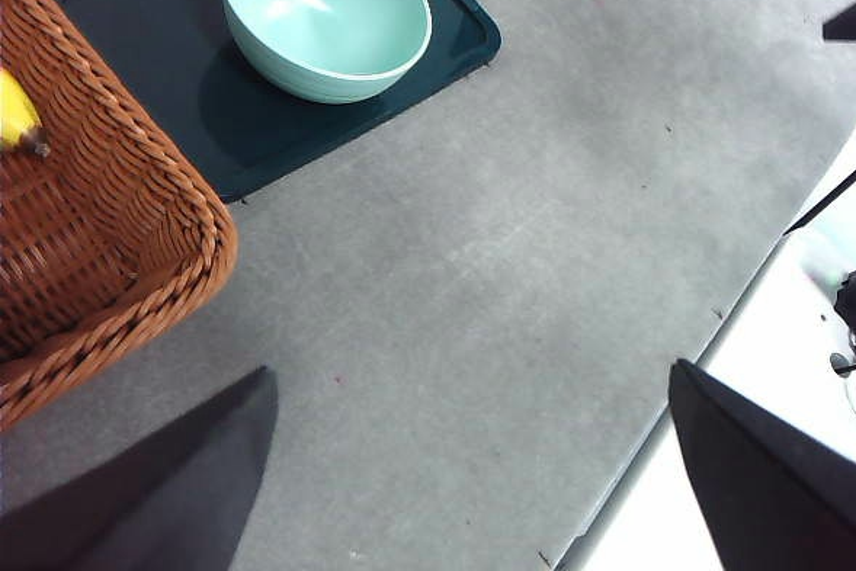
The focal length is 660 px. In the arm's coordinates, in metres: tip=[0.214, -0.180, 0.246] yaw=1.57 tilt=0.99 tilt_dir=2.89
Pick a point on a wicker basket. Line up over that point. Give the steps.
Wicker basket: pixel (118, 240)
Where the gripper would land: (303, 546)
Gap right in the image ≈ -0.107 m
Gap up in the image ≈ 0.124 m
Image right, in the arm's axes = (cos(yaw), sin(yaw)) = (cos(1.57), sin(1.57)) = (0.001, 1.000)
Image up, in the arm's axes = (-sin(yaw), cos(yaw)) = (-1.000, 0.001)
Move = gap right × image right + gap up × image up = -0.107 × (0.001, 1.000) + 0.124 × (-1.000, 0.001) = (-0.124, -0.107) m
Goal = tip + move = (0.214, -0.180) + (-0.124, -0.107) = (0.090, -0.287) m
Length of the move = √((-0.124)² + (-0.107)²) = 0.164 m
Lined up before the move (within 0.02 m)? 0.164 ≥ 0.02, so no
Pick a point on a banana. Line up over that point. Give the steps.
Banana: pixel (21, 127)
Where the gripper would land: (303, 546)
Gap right in the image ≈ -0.150 m
Gap up in the image ≈ 0.151 m
Image right, in the arm's axes = (cos(yaw), sin(yaw)) = (cos(1.57), sin(1.57)) = (0.001, 1.000)
Image up, in the arm's axes = (-sin(yaw), cos(yaw)) = (-1.000, 0.001)
Move = gap right × image right + gap up × image up = -0.150 × (0.001, 1.000) + 0.151 × (-1.000, 0.001) = (-0.151, -0.150) m
Goal = tip + move = (0.214, -0.180) + (-0.151, -0.150) = (0.063, -0.330) m
Length of the move = √((-0.151)² + (-0.150)²) = 0.213 m
Lined up before the move (within 0.02 m)? 0.213 ≥ 0.02, so no
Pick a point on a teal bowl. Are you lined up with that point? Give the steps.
Teal bowl: pixel (327, 12)
Where the gripper would land: (303, 546)
Gap right in the image ≈ -0.031 m (as if seen from straight overhead; perspective puts the point's pixel right of the landing spot)
Gap up in the image ≈ 0.313 m
Image right, in the arm's axes = (cos(yaw), sin(yaw)) = (cos(1.57), sin(1.57)) = (0.001, 1.000)
Image up, in the arm's axes = (-sin(yaw), cos(yaw)) = (-1.000, 0.001)
Move = gap right × image right + gap up × image up = -0.031 × (0.001, 1.000) + 0.313 × (-1.000, 0.001) = (-0.313, -0.031) m
Goal = tip + move = (0.214, -0.180) + (-0.313, -0.031) = (-0.099, -0.211) m
Length of the move = √((-0.313)² + (-0.031)²) = 0.315 m
Lined up (within 0.02 m)? 0.315 ≥ 0.02, so no
